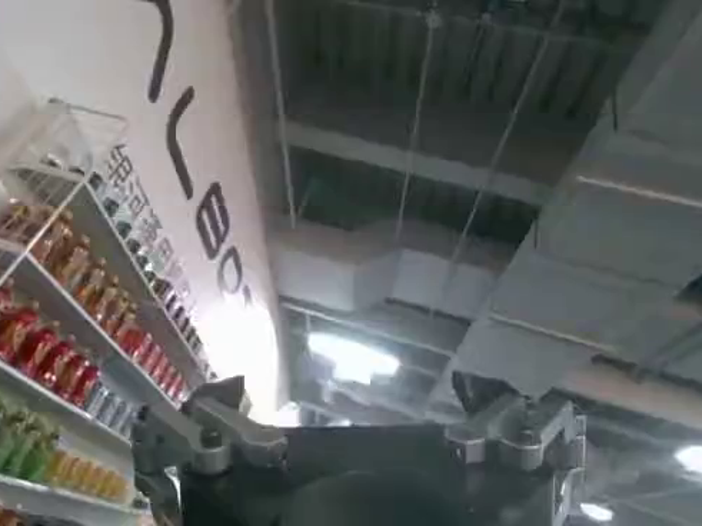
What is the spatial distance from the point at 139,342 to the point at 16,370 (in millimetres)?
614

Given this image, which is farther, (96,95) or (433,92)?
(433,92)

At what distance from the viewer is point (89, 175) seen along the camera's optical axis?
1256 mm

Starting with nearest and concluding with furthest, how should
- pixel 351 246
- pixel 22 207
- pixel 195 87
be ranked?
pixel 22 207
pixel 195 87
pixel 351 246

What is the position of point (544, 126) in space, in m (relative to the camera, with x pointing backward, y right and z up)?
(-2.399, 0.970, 0.687)

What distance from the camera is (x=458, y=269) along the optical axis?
2.95 meters

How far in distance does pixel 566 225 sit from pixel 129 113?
178.1cm

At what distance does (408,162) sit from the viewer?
7.935 ft

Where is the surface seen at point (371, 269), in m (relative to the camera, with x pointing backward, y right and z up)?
(-3.078, 0.127, -0.042)

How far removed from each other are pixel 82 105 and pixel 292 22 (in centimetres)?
140.7

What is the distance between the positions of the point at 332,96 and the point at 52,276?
6.083ft

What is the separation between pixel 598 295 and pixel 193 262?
6.594 feet

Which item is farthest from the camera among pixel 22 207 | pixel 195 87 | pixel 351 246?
pixel 351 246

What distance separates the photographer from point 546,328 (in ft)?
8.69

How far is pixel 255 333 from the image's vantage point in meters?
3.57

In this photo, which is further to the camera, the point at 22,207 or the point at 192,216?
the point at 192,216

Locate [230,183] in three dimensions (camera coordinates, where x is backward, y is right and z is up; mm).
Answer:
(-2561, -668, 439)

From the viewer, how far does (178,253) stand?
7.380ft

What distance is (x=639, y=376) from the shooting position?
10.939 feet

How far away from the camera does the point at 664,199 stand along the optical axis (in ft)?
5.51

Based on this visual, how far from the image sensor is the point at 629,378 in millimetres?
3338

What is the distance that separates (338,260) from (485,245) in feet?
3.04

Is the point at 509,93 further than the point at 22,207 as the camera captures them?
Yes
